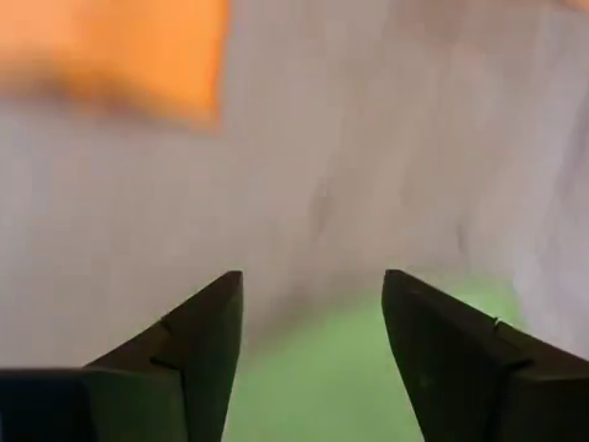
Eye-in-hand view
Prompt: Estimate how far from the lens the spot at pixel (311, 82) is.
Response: I'd say 23.2 cm.

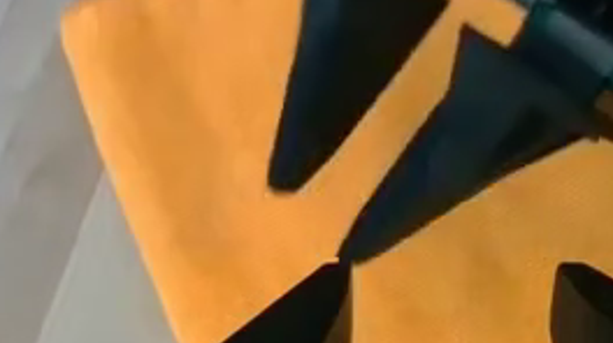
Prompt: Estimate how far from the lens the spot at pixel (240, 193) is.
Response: I'd say 28.4 cm.

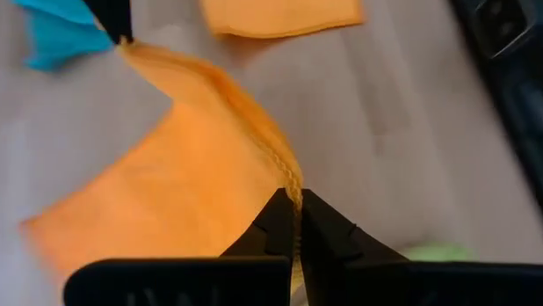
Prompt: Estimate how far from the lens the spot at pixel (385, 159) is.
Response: I'd say 23.0 cm.

